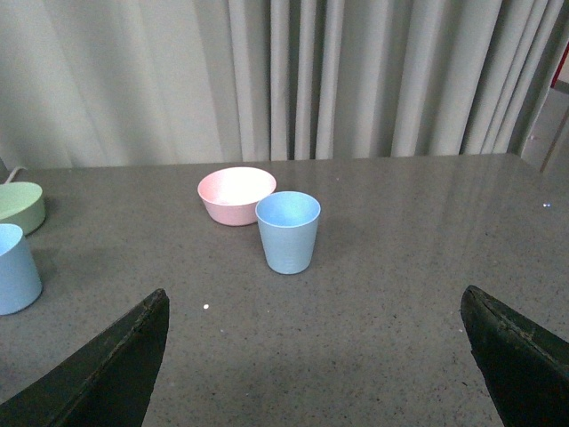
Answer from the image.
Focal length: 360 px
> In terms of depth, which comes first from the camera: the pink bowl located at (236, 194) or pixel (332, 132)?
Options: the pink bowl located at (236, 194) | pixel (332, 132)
the pink bowl located at (236, 194)
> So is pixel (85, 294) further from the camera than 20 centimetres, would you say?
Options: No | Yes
Yes
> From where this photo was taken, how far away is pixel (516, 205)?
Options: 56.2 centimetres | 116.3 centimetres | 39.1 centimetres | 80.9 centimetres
56.2 centimetres
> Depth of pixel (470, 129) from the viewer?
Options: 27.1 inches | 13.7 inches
27.1 inches
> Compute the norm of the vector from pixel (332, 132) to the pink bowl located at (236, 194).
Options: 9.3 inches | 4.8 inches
9.3 inches
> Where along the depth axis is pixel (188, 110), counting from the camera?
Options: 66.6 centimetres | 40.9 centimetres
66.6 centimetres
